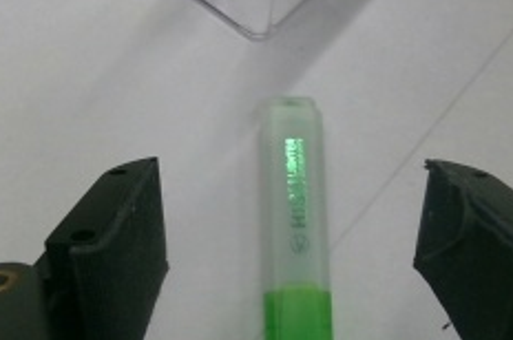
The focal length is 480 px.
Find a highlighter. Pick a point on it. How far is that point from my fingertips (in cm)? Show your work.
Where the fingertips would meet: at (282, 220), depth ≈ 10.8 cm
Highlighter: at (297, 250), depth ≈ 17.3 cm
Ahead = object depth - fingertip depth = 17.3 - 10.8 = 6.5 cm
Right of the fingertips ≈ 0.8 cm
Down from the fingertips ≈ 0.8 cm
Straight-line distance = √(ahead² + right² + down²) = √(6.5² + 0.8² + 0.8²) = 6.6 cm
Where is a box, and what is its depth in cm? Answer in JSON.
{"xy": [262, 1], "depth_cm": 22.3}
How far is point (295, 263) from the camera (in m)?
0.172
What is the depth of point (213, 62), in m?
0.212
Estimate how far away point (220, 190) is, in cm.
19.3
